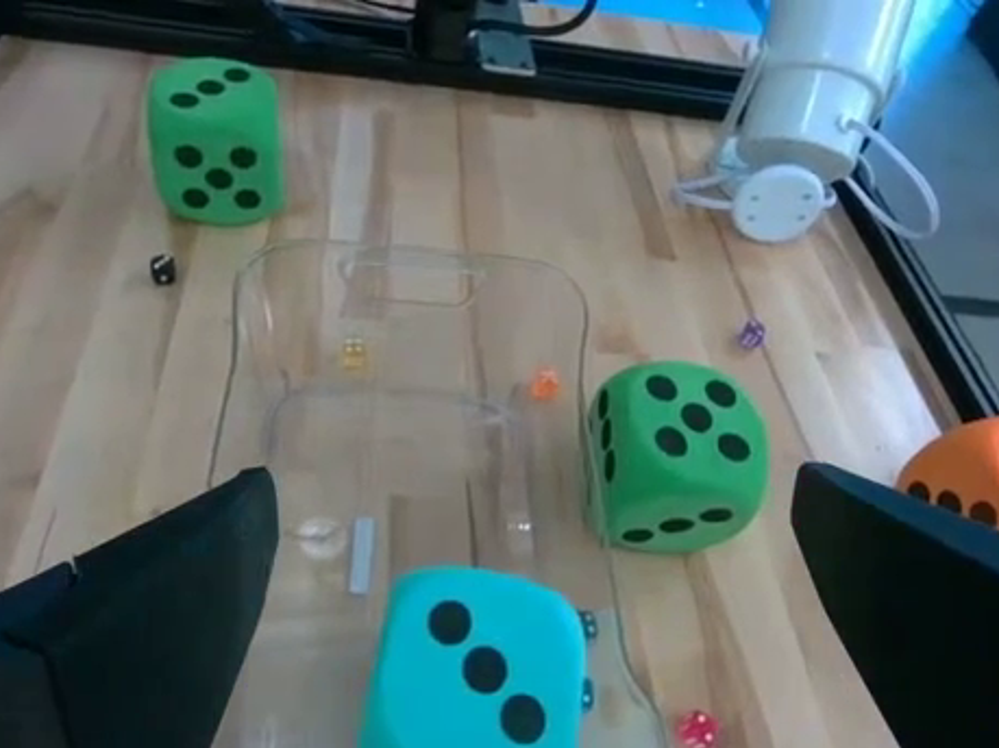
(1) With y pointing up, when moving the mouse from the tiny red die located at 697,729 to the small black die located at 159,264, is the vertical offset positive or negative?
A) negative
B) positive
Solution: B)
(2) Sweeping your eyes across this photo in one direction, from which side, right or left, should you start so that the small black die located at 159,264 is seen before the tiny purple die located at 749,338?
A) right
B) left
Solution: B)
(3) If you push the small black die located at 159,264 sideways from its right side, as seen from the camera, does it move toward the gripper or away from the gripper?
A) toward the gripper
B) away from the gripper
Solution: B)
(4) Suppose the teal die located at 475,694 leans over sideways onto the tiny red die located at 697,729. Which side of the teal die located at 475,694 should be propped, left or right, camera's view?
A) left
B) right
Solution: B)
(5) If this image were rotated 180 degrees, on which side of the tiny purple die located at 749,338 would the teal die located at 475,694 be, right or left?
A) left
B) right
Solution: B)
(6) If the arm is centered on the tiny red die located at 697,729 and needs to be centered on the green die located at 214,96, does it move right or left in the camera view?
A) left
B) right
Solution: A)
